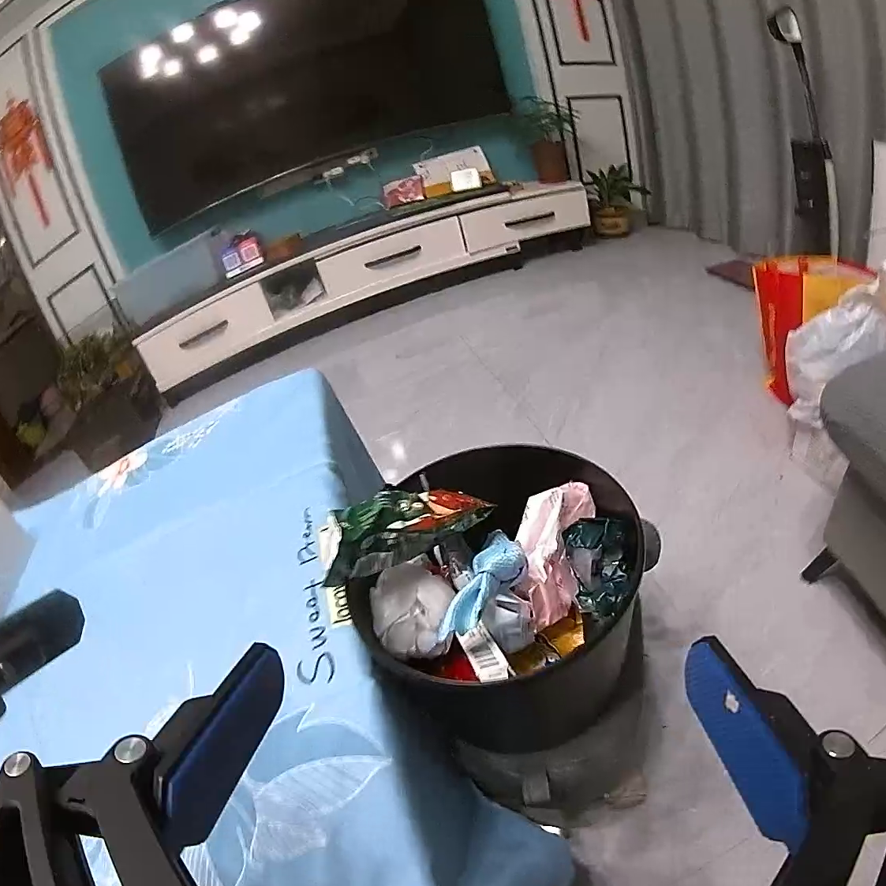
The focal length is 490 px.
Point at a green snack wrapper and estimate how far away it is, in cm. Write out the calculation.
Position in the image: (387, 529)
Edges: (383, 489), (414, 557)
Apparent size = √((414 − 383)² + (557 − 489)²) = 75 px
Actual size ≈ 5.2 cm
Distance = focal length × actual size / apparent size = 490 × 5.2 / 75 = 34.0 cm
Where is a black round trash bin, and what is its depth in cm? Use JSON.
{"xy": [536, 711], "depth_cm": 31.1}
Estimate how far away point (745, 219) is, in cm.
168.4
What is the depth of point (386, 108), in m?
1.494
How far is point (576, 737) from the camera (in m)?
0.392
